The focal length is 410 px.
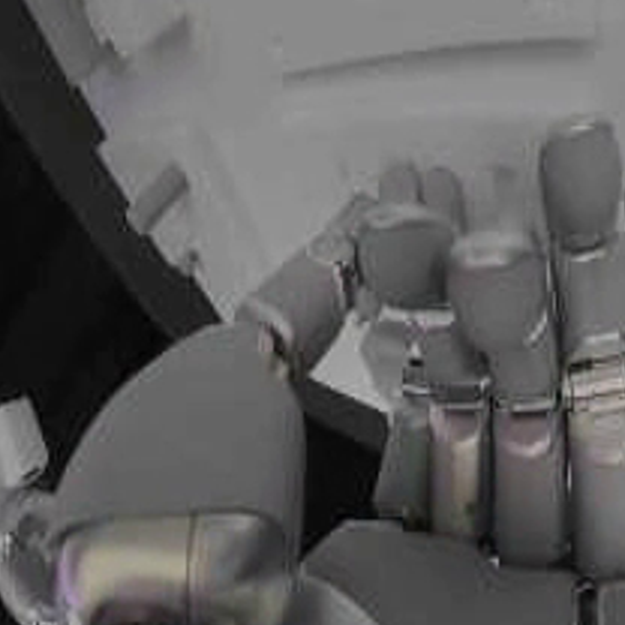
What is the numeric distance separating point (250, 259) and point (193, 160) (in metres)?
0.06

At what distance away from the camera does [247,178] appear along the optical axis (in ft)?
0.68

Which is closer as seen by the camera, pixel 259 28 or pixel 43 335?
pixel 259 28

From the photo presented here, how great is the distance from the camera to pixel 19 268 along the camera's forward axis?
36.57 inches

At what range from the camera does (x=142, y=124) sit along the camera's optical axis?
23.9cm

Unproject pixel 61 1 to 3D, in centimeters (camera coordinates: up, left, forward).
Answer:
(12.3, 13.2, 16.4)

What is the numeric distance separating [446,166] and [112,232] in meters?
0.49

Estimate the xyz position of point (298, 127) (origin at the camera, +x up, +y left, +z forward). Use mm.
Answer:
(56, 6, 150)

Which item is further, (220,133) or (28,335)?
(28,335)

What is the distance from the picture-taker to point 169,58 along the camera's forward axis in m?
0.18

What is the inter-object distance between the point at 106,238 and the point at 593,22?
0.60m

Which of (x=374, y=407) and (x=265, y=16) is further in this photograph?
(x=374, y=407)

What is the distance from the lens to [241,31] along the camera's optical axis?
14.1 cm

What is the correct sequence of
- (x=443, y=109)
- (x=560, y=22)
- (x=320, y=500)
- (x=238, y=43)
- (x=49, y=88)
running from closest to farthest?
(x=560, y=22), (x=443, y=109), (x=238, y=43), (x=49, y=88), (x=320, y=500)

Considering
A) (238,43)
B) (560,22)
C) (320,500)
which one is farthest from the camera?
(320,500)

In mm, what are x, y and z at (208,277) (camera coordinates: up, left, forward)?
(21, 79, 306)

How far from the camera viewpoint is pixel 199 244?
0.27m

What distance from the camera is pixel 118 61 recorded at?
210mm

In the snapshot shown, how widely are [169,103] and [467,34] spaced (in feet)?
0.55

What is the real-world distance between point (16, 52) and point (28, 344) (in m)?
0.93

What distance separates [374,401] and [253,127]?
0.20 metres

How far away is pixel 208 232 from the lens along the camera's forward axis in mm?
252

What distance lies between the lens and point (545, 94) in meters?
0.09
